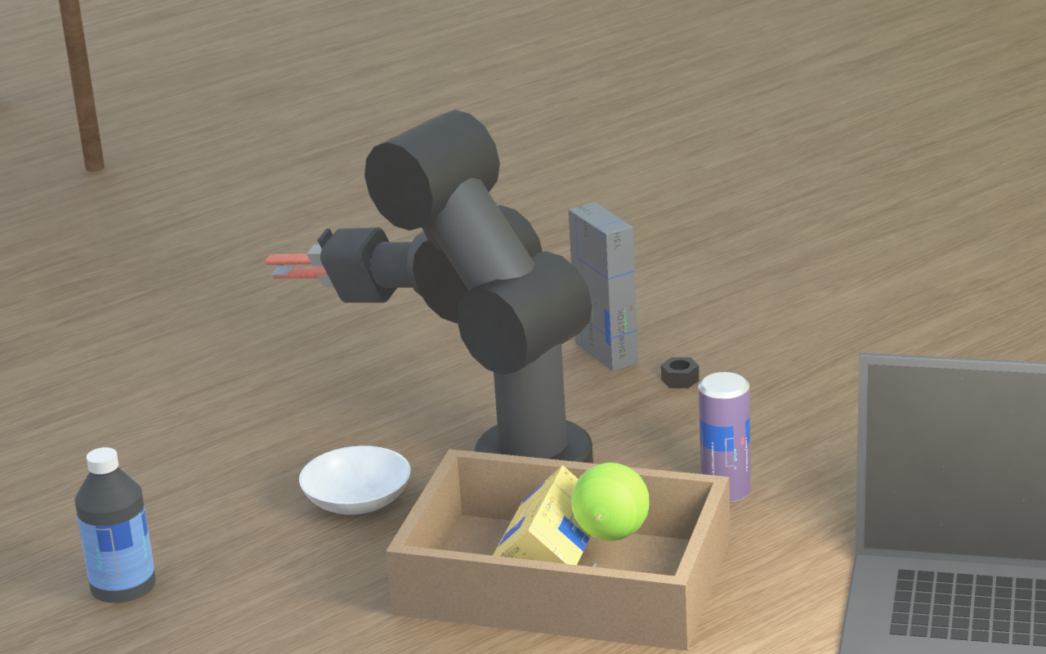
Looking through the camera, the box seen at (606, 284) is about 2.64 meters away.
A straight line from the spot at pixel (160, 263) to the box seen at (606, 284) would be 0.70 meters long.
In camera coordinates, the can seen at (726, 431) has a depth of 2.37 meters.
As the crow flies, the spot at pixel (712, 432) to the bottle seen at (113, 531) is 0.62 meters.
